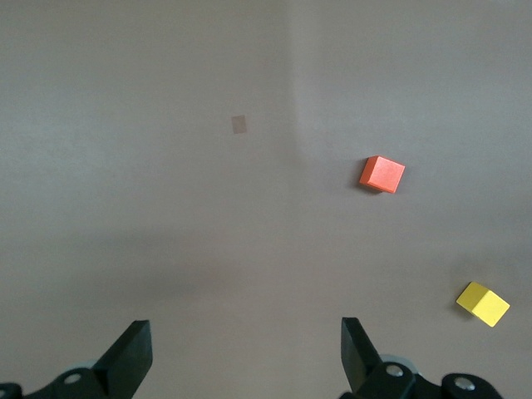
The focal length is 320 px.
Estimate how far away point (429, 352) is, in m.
0.604
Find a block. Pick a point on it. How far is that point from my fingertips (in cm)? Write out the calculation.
Where the fingertips would meet: at (248, 324), depth ≈ 16.4 cm
Block: at (477, 299), depth ≈ 56.0 cm
Ahead = object depth - fingertip depth = 56.0 - 16.4 = 39.6 cm
Right of the fingertips ≈ 37.7 cm
Down from the fingertips ≈ 10.7 cm
Straight-line distance = √(ahead² + right² + down²) = √(39.6² + 37.7² + 10.7²) = 55.7 cm
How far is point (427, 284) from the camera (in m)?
0.592
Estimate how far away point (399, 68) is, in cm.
55.4
